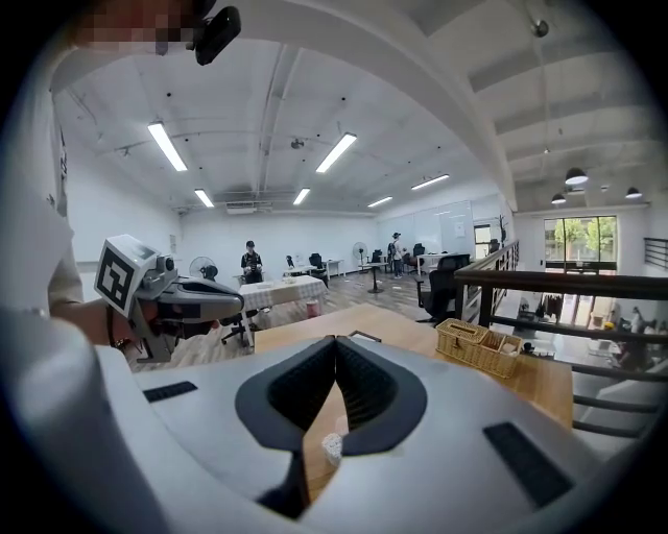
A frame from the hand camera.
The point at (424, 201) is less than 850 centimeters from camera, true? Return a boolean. true
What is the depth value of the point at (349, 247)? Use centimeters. about 734.9 centimeters
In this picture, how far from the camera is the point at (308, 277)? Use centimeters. about 278.4 centimeters
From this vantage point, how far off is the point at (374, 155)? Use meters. about 3.851 meters
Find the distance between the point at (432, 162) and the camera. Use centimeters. about 425.8 centimeters
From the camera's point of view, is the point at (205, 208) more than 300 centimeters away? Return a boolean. true
